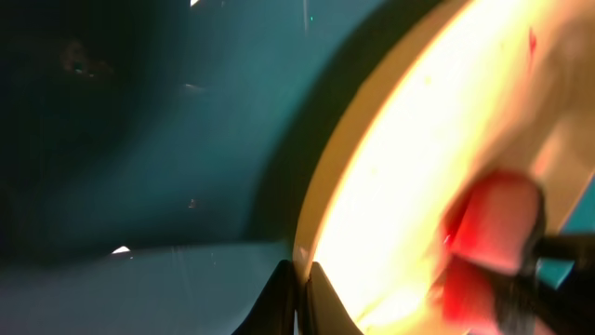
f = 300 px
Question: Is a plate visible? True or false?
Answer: true

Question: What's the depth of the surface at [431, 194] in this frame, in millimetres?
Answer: 139 mm

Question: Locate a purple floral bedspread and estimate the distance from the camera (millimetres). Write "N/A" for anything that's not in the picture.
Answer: N/A

